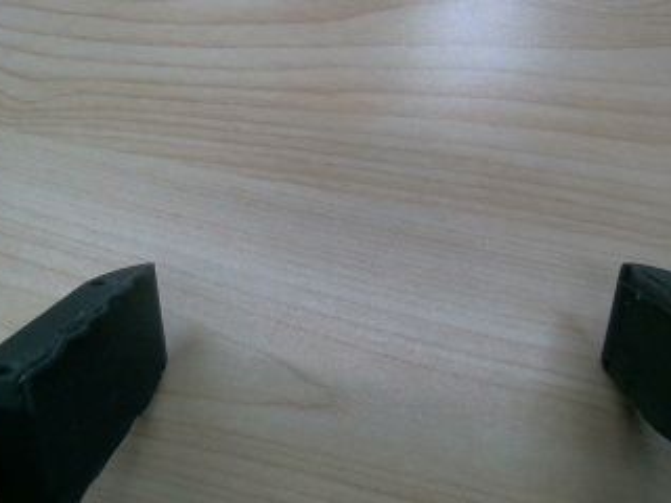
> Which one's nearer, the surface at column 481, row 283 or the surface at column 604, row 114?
the surface at column 481, row 283
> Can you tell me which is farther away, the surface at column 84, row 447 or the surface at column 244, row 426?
the surface at column 244, row 426
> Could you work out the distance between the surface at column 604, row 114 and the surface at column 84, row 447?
14.4 cm
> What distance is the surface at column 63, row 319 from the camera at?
6.5 cm
